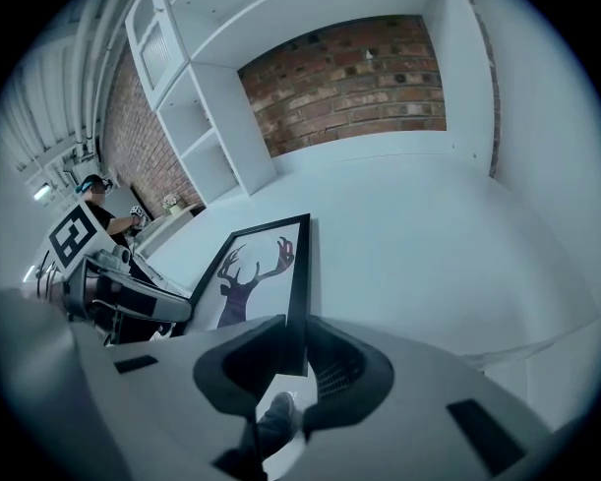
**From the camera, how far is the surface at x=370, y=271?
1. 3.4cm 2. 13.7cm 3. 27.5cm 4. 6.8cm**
2.

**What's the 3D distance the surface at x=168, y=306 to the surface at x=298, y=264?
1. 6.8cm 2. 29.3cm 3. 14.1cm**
3.

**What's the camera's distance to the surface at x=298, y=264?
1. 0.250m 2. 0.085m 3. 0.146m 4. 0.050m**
3.

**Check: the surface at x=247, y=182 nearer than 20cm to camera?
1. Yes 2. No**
2.

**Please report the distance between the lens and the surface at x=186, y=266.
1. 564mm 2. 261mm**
2.

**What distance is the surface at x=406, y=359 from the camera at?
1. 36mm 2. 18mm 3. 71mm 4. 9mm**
3.

